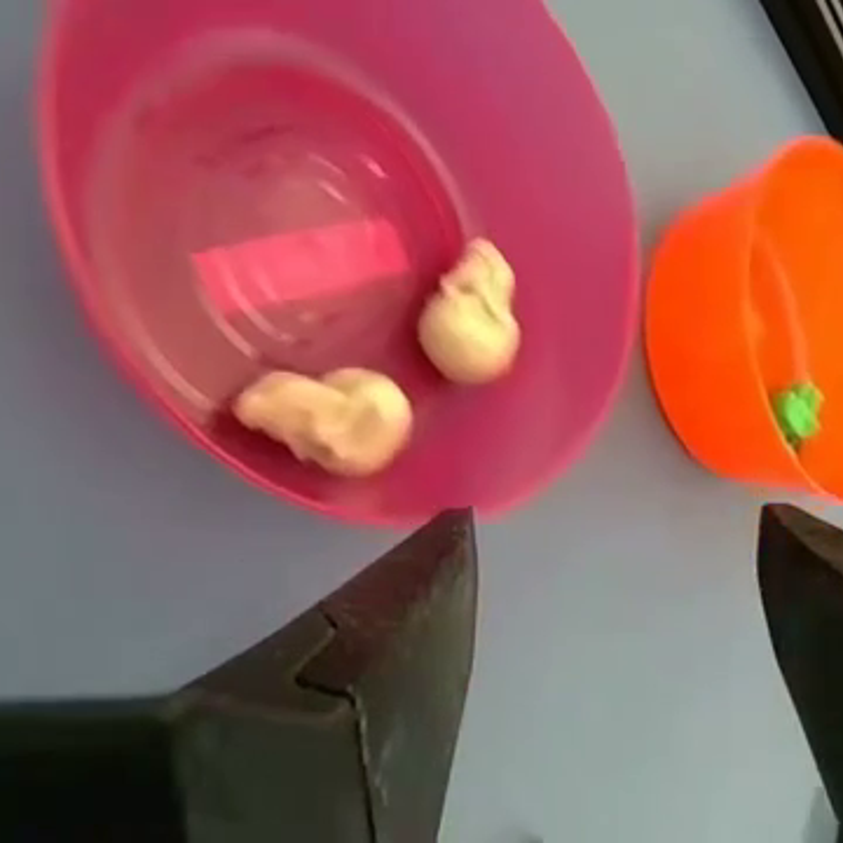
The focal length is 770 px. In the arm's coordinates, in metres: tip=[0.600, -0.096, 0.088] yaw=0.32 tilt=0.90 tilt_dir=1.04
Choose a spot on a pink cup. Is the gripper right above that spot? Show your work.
Pink cup: at (291, 144)
Spot straight below the gripper: (327, 552)
Gap right in the image ~ -0.018 m
Gap up in the image ~ 0.088 m
Image right, in the arm's axes = (cos(yaw), sin(yaw)) = (cos(0.32), sin(0.32)) = (0.949, 0.315)
Image up, in the arm's axes = (-sin(yaw), cos(yaw)) = (-0.315, 0.949)
Move = gap right * image right + gap up * image up = -0.018 * (0.949, 0.315) + 0.088 * (-0.315, 0.949) = (-0.045, 0.078) m
New position = tip + move = (0.600, -0.096) + (-0.045, 0.078) = (0.555, -0.018) m
Distance to move = sqrt((-0.045)**2 + 0.078**2) = 0.090 m
Lined up (within 0.02 m)? 0.090 >= 0.02, so no
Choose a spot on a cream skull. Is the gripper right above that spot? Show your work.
Cream skull: at (338, 417)
Spot straight below the gripper: (327, 552)
Gap right in the image ~ -0.010 m
Gap up in the image ~ 0.027 m
Image right, in the arm's axes = (cos(yaw), sin(yaw)) = (cos(0.32), sin(0.32)) = (0.949, 0.315)
Image up, in the arm's axes = (-sin(yaw), cos(yaw)) = (-0.315, 0.949)
Move = gap right * image right + gap up * image up = -0.010 * (0.949, 0.315) + 0.027 * (-0.315, 0.949) = (-0.018, 0.022) m
New position = tip + move = (0.600, -0.096) + (-0.018, 0.022) = (0.582, -0.074) m
Distance to move = sqrt((-0.018)**2 + 0.022**2) = 0.028 m
Lined up (within 0.02 m)? 0.028 >= 0.02, so no
